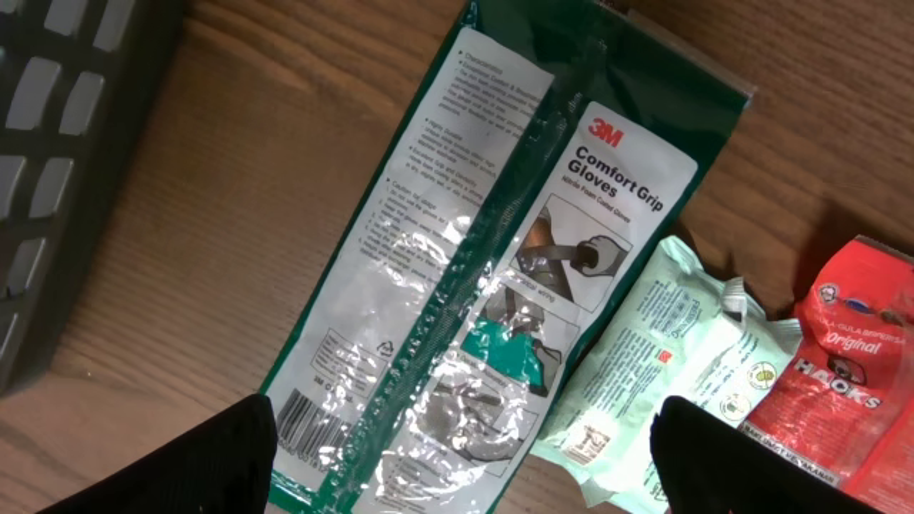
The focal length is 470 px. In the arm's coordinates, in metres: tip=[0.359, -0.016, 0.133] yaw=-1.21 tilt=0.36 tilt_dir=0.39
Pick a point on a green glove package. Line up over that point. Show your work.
Green glove package: pixel (563, 133)
Where the gripper would land: (461, 302)
Offset right in the image ≈ 0.046 m
Offset up in the image ≈ 0.079 m
Image right, in the arm's axes = (cos(yaw), sin(yaw)) = (cos(-1.21), sin(-1.21)) = (0.353, -0.936)
Image up, in the arm's axes = (-sin(yaw), cos(yaw)) = (0.936, 0.353)
Move = offset right · image right + offset up · image up = 0.046 · (0.353, -0.936) + 0.079 · (0.936, 0.353) = (0.090, -0.015) m
Target = tip + move = (0.359, -0.016) + (0.090, -0.015) = (0.449, -0.031) m
Length of the move = √(0.090² + (-0.015)²) = 0.091 m
Lined up already (within 0.02 m)? 0.091 ≥ 0.02, so no
